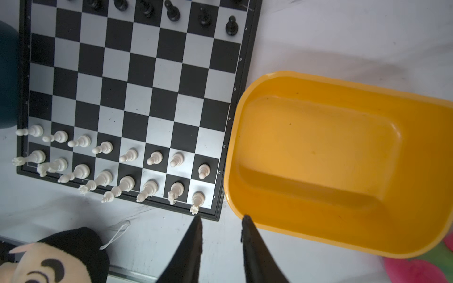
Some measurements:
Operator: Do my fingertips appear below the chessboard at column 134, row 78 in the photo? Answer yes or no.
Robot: Yes.
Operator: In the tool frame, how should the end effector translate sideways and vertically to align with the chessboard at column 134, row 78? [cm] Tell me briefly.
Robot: Go 11 centimeters left and 5 centimeters up.
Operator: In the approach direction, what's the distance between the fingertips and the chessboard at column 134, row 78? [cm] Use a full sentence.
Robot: The gripper's remaining advance to be level with the chessboard at column 134, row 78 is 16 centimeters.
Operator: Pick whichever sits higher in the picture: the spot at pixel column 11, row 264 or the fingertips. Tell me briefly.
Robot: The fingertips are higher in the picture.
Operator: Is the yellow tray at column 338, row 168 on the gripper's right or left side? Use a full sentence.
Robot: Relative to the gripper, the yellow tray at column 338, row 168 is on the right.
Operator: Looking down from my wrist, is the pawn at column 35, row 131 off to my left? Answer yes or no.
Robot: Yes.
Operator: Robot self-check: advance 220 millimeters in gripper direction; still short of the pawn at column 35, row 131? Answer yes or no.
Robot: No.
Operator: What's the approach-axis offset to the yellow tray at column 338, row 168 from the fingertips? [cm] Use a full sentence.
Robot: Projected onto the approach axis, the distance from the fingertips to the yellow tray at column 338, row 168 comes to 12 centimeters.
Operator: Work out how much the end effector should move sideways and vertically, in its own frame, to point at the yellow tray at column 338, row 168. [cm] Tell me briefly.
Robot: Move the gripper 17 centimeters right and 6 centimeters down.
